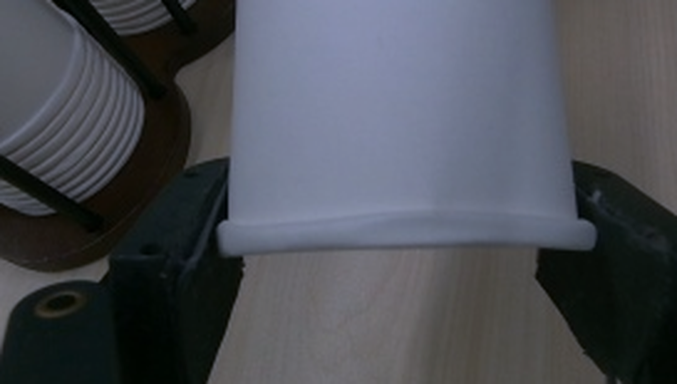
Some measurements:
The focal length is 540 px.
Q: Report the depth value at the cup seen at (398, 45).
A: around 0.064 m
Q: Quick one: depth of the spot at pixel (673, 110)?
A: around 0.184 m
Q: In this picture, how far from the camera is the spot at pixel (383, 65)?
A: around 0.064 m
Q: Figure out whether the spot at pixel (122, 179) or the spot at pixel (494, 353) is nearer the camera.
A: the spot at pixel (494, 353)
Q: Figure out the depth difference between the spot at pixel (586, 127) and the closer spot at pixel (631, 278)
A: around 0.121 m
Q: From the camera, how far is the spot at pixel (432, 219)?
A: around 0.064 m
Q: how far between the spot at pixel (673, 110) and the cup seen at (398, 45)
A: around 0.164 m
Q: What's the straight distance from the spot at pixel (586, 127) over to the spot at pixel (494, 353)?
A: around 0.087 m
